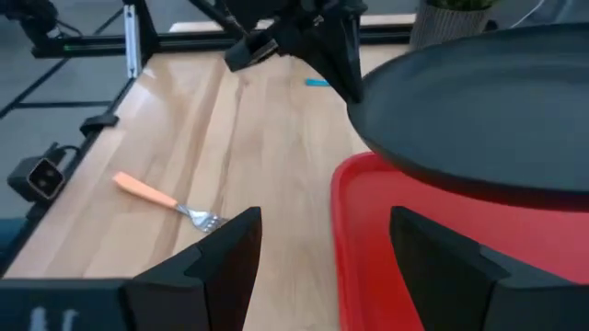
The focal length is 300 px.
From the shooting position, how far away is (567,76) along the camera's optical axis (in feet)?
0.699

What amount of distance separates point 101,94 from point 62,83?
1.245 ft

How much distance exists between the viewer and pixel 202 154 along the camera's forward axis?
1.424ft

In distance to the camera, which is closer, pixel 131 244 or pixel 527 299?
pixel 527 299

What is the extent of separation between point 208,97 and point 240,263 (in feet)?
1.619

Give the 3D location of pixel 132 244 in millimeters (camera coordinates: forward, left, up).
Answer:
(339, 186, -90)

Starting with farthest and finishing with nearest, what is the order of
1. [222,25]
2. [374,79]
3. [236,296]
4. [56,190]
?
[222,25] → [56,190] → [374,79] → [236,296]

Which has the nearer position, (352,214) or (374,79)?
(374,79)

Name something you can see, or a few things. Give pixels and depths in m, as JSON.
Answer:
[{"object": "tray", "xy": [368, 268], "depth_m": 0.311}]

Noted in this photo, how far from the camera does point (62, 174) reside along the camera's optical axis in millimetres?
395

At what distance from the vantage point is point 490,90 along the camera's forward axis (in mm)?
228

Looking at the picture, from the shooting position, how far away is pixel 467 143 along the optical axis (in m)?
0.191

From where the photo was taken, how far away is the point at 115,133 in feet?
1.542

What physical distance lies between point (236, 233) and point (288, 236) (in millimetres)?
269

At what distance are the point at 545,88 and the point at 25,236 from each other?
0.537 m

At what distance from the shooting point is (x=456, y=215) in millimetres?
350

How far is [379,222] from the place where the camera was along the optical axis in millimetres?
349

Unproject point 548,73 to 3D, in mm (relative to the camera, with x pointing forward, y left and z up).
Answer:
(223, -192, 71)
